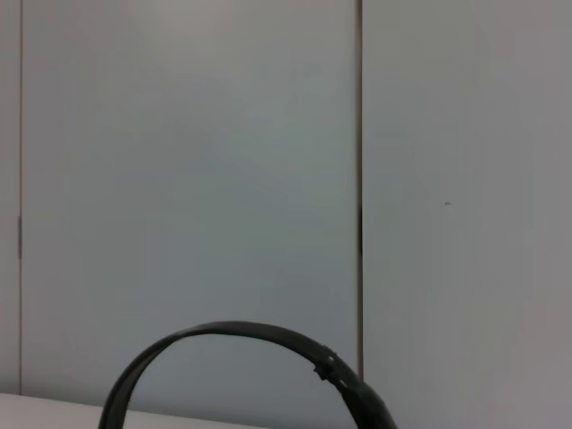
Prompt: Report the point-to-point distance between the spot at pixel 384,262 and the pale panelled wall seen at 180,161. [metres]
Response: 0.229

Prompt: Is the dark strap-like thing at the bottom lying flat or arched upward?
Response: Arched upward

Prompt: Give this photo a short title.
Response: Dark curved strap against pale panels

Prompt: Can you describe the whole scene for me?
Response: A dark, curved band that looks like a strap or handle arches up from the bottom of the view. Behind it is a plain, pale grey panelled surface divided by vertical seams. A strip of lighter surface shows at the lower left.

